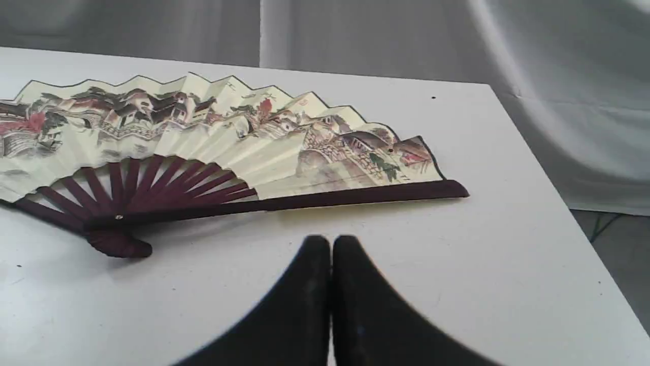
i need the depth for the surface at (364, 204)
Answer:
42.7 centimetres
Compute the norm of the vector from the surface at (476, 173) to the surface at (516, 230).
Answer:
8.7 centimetres
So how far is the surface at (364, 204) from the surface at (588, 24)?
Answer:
106.2 centimetres
